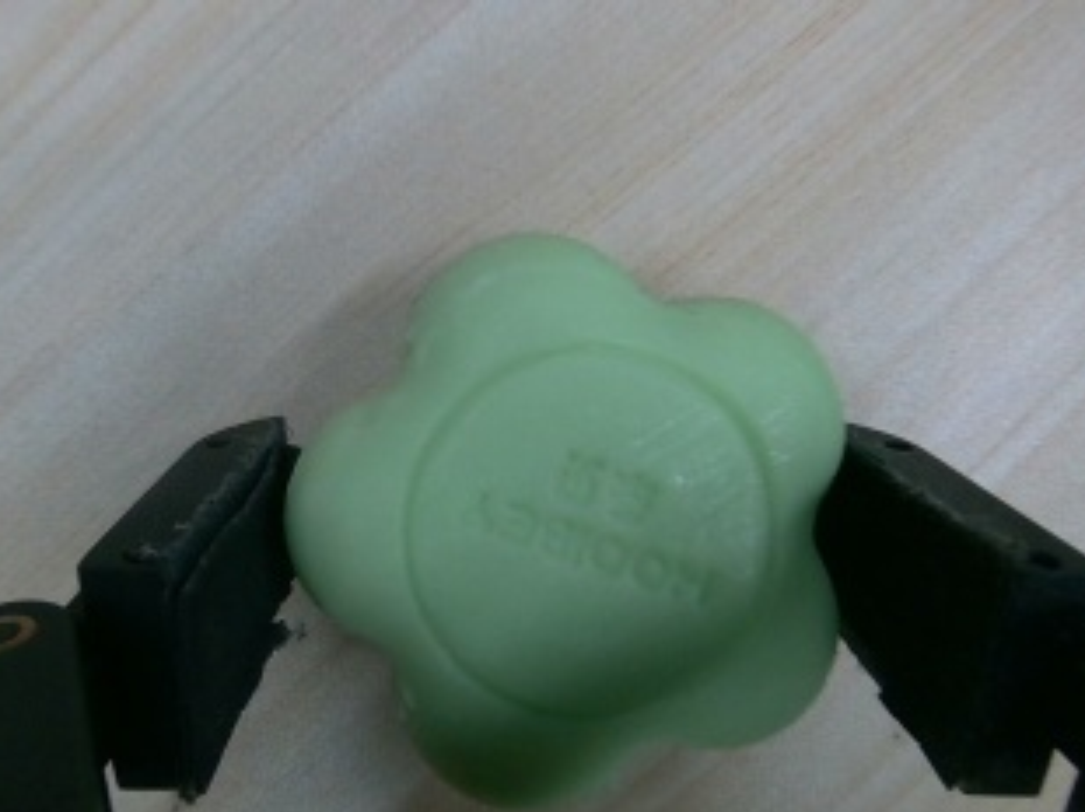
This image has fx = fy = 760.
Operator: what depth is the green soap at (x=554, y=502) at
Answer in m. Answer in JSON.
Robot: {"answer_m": 0.068}
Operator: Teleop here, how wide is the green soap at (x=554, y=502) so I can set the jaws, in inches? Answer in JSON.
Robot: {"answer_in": 2.2}
